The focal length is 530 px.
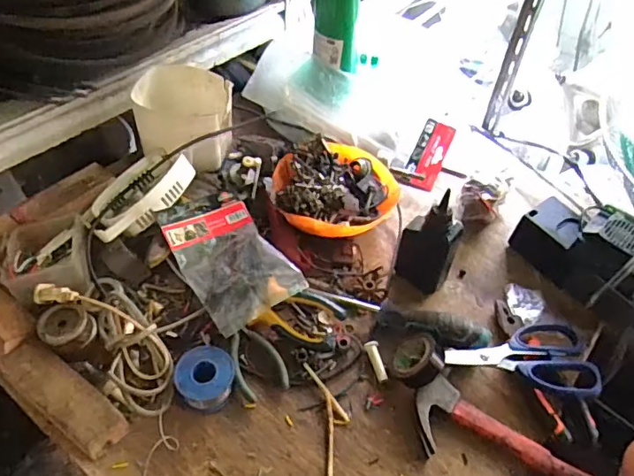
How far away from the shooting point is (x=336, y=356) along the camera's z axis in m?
0.541

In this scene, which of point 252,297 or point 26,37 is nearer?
point 252,297

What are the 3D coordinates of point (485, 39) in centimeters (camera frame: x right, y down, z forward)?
(32.5, -38.2, 101.7)

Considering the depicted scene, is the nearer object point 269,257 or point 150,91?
point 269,257

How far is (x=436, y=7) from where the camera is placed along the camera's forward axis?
3.096 feet

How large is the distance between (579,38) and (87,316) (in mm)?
1000

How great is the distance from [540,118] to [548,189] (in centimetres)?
30.3

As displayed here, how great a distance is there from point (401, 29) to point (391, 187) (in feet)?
1.297

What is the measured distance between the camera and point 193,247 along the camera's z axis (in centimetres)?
59.2

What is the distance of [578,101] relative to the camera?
2.789 feet

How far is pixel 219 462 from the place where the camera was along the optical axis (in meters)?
0.469

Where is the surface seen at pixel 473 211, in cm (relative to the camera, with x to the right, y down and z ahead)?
(19.9, -3.4, 67.4)

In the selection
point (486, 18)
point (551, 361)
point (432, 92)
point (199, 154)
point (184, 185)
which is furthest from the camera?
point (486, 18)

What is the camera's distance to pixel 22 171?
2.821 feet

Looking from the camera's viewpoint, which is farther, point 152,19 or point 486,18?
point 486,18

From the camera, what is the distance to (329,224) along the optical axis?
1.968ft

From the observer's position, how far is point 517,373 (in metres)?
0.519

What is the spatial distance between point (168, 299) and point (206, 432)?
15.3 centimetres

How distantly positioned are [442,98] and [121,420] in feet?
2.134

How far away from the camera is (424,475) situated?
47.2 centimetres

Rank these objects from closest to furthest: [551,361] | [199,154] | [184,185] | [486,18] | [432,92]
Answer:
1. [551,361]
2. [184,185]
3. [199,154]
4. [432,92]
5. [486,18]

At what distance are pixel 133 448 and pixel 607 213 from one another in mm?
530

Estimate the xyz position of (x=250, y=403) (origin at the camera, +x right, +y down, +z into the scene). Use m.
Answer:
(-0.063, 0.158, 0.503)
